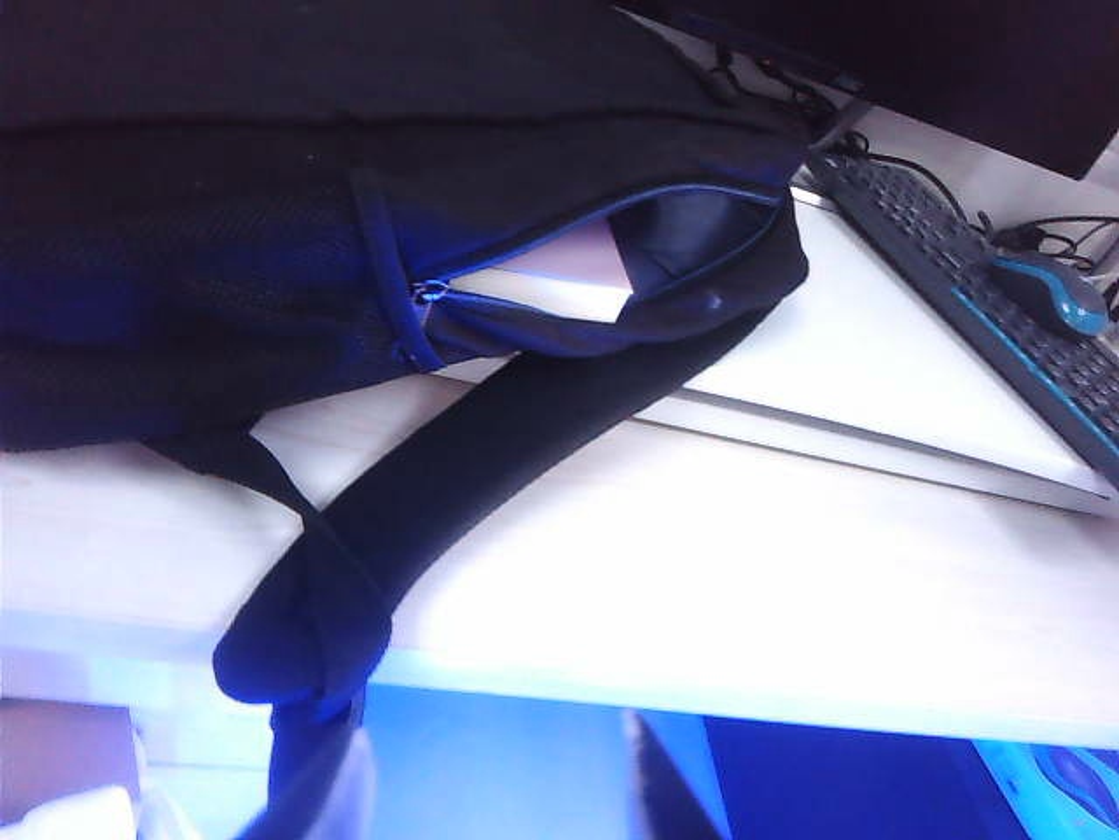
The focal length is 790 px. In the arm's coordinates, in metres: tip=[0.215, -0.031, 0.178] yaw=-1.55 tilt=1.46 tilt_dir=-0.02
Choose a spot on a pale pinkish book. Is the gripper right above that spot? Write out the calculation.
Pale pinkish book: at (569, 270)
Spot straight below the gripper: below the image
Offset right in the image ≈ 0.026 m
Offset up in the image ≈ 0.272 m
Image right, in the arm's axes = (cos(yaw), sin(yaw)) = (cos(-1.55), sin(-1.55)) = (0.021, -1.000)
Image up, in the arm's axes = (-sin(yaw), cos(yaw)) = (1.000, 0.021)
Move = offset right · image right + offset up · image up = 0.026 · (0.021, -1.000) + 0.272 · (1.000, 0.021) = (0.273, -0.020) m
Goal = tip + move = (0.215, -0.031) + (0.273, -0.020) = (0.488, -0.051) m
Distance to move = √(0.273² + (-0.020)²) = 0.274 m
Lined up (within 0.02 m)? 0.274 ≥ 0.02, so no
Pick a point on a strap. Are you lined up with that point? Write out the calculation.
Strap: at (457, 475)
Spot straight below the gripper: below the image
Offset right in the image ≈ 0.004 m
Offset up in the image ≈ 0.211 m
Image right, in the arm's axes = (cos(yaw), sin(yaw)) = (cos(-1.55), sin(-1.55)) = (0.021, -1.000)
Image up, in the arm's axes = (-sin(yaw), cos(yaw)) = (1.000, 0.021)
Move = offset right · image right + offset up · image up = 0.004 · (0.021, -1.000) + 0.211 · (1.000, 0.021) = (0.211, 0.000) m
Goal = tip + move = (0.215, -0.031) + (0.211, 0.000) = (0.426, -0.031) m
Distance to move = √(0.211² + 0.000²) = 0.211 m
Lined up (within 0.02 m)? 0.211 ≥ 0.02, so no
